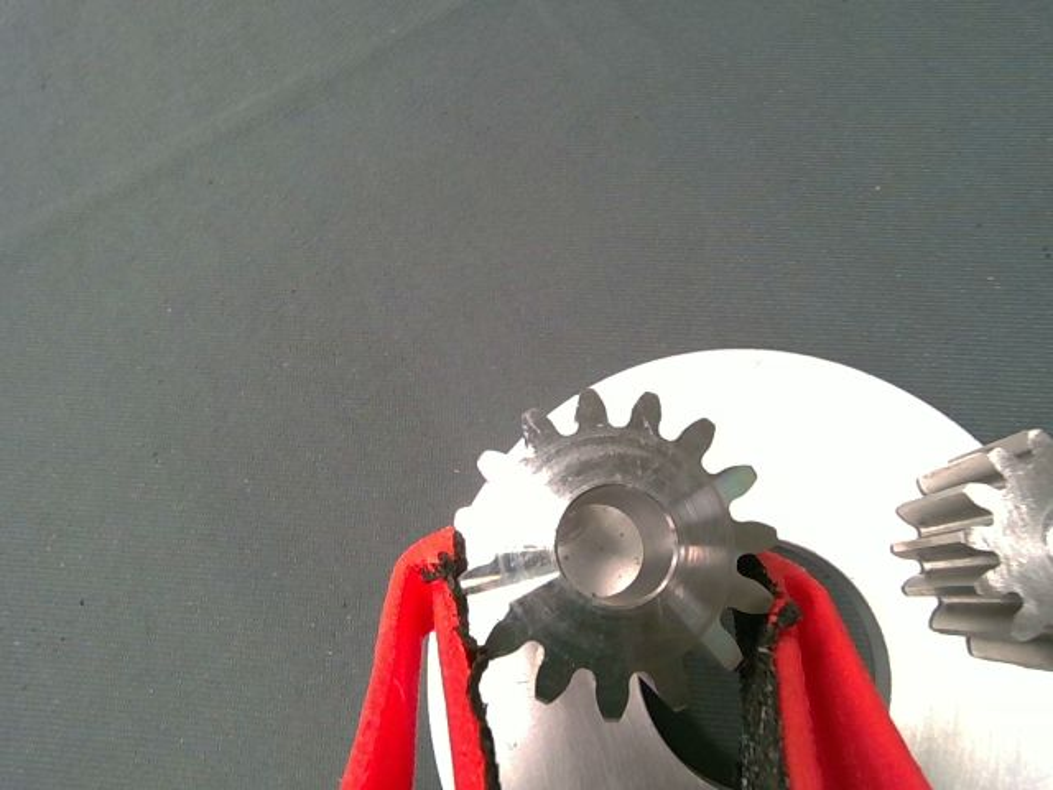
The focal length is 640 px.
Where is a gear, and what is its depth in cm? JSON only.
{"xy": [981, 519], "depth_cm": 10.8}
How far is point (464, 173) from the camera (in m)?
0.18
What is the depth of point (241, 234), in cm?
17.3
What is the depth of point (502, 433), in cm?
15.1
